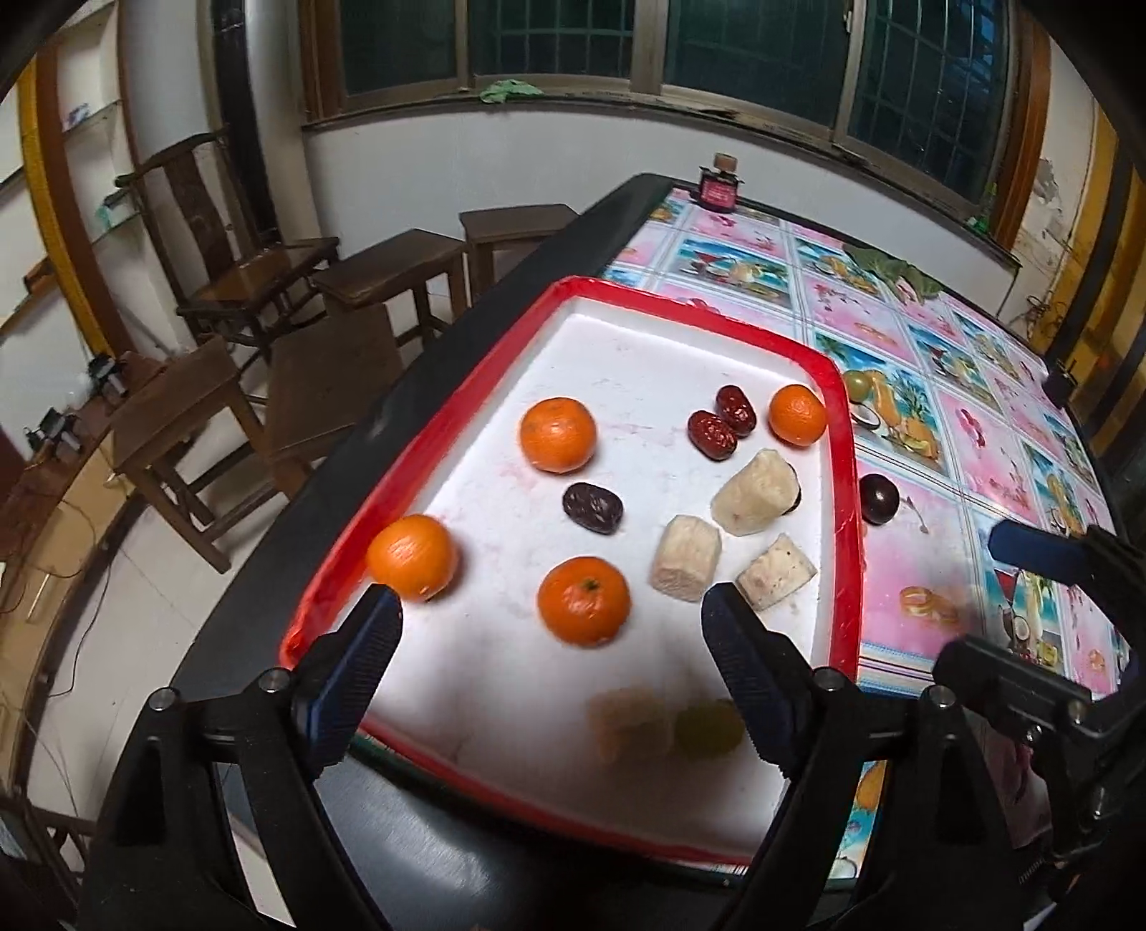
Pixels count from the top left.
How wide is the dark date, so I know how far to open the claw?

0.8 inches.

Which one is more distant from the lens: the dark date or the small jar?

The small jar.

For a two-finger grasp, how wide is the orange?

1.5 inches.

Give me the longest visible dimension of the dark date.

1.1 inches.

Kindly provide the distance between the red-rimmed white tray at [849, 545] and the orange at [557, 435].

5.9 inches.

